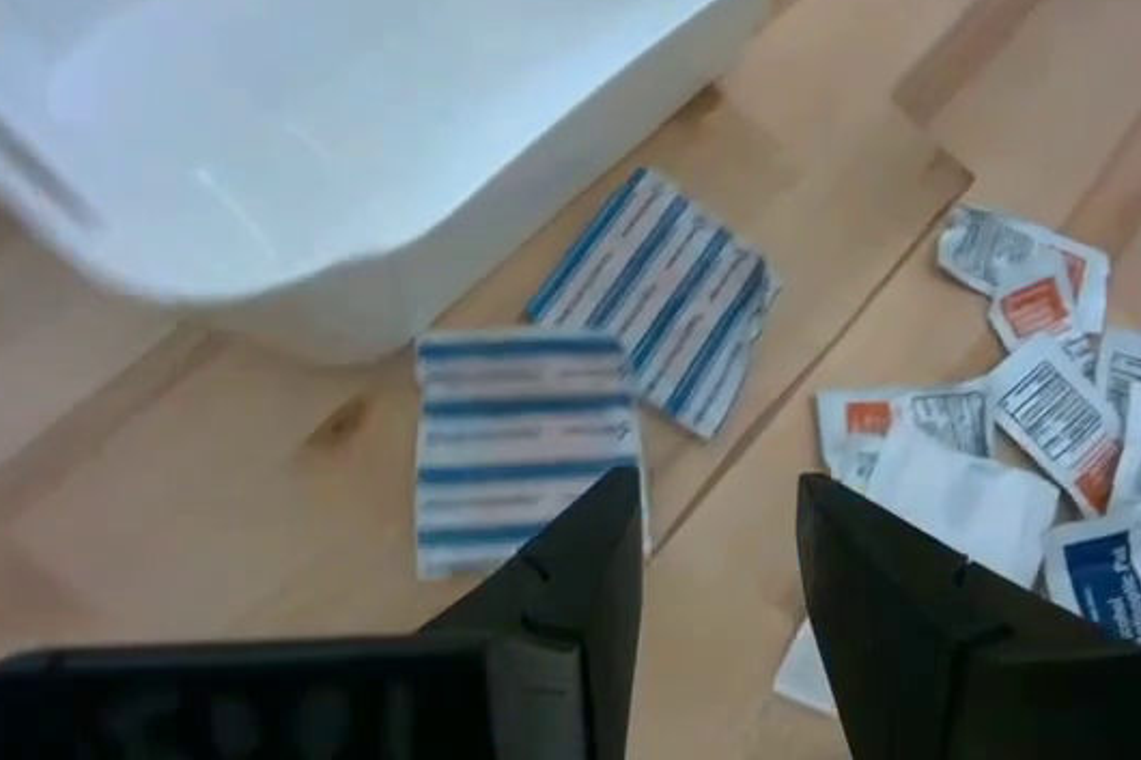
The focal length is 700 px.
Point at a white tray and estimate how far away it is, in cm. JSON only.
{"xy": [283, 149], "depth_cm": 19.5}
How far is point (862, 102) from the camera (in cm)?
23.9
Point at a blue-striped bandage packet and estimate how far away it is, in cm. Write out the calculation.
Location: (661, 283)
Opposite edges: (581, 237), (751, 356)
Size in pixels = sqrt((751 - 581)^2 + (356 - 237)^2) = 208 px
Actual size: about 6.1 cm
Distance from the camera = focal length * actual size / size in pixels = 700 * 6.1 / 208 = 20.5 cm
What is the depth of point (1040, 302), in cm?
23.1
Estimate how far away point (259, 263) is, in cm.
18.7
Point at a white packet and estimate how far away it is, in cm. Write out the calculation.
Location: (1058, 418)
Opposite edges: (1005, 359), (1112, 477)
Size in pixels = sqrt((1112 - 1005)^2 + (477 - 359)^2) = 159 px
Actual size: about 4.9 cm
Distance from the camera = focal length * actual size / size in pixels = 700 * 4.9 / 159 = 21.6 cm
